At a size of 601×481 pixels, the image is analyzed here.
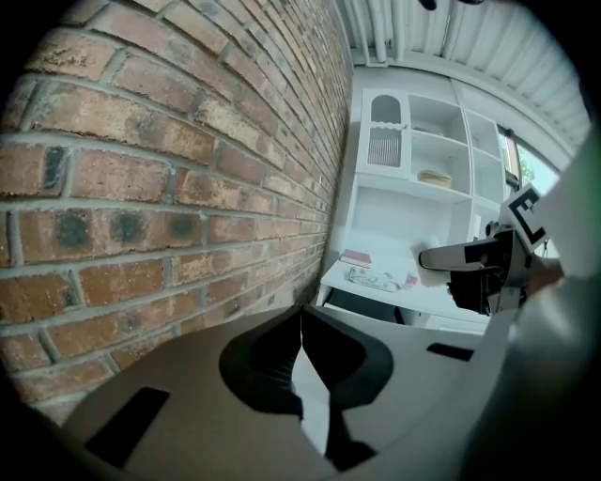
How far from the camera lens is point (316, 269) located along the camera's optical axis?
94.5 centimetres

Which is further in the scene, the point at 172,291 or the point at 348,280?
the point at 348,280

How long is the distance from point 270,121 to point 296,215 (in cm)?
28.7

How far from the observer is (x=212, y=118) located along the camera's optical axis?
0.149 m

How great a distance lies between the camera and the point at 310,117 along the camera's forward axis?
39.3 centimetres

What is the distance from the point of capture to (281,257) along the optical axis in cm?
44.5

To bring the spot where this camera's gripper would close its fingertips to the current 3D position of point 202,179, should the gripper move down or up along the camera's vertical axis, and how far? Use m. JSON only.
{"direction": "up", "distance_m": 0.138}

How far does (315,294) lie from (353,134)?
4.300 feet

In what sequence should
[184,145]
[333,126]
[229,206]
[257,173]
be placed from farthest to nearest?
[333,126]
[257,173]
[229,206]
[184,145]

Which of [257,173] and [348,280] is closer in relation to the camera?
[257,173]

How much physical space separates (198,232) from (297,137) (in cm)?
36.3

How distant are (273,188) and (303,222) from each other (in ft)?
0.796

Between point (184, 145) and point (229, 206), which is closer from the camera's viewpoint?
point (184, 145)

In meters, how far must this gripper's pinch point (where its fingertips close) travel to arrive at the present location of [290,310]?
0.020

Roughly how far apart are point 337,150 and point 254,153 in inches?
29.30

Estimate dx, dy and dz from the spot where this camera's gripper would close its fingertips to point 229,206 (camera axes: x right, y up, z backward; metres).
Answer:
(-0.129, 0.111, -0.118)

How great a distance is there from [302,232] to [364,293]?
0.320 m

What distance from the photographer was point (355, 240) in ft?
3.367

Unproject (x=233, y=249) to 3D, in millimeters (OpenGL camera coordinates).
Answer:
(-127, -20, -257)

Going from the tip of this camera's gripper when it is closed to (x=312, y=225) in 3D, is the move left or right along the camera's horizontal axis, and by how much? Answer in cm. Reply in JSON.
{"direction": "right", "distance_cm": 5.1}

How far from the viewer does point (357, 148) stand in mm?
925

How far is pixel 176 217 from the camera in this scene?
150 millimetres

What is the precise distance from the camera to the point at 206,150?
161 millimetres

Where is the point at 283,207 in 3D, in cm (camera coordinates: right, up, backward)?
(-4.6, 9.0, -38.7)

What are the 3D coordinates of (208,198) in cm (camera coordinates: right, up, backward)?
(-13.7, 6.1, -18.7)

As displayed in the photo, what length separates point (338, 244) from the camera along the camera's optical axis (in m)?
1.036

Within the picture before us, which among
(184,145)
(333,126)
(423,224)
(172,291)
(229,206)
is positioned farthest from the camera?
(423,224)
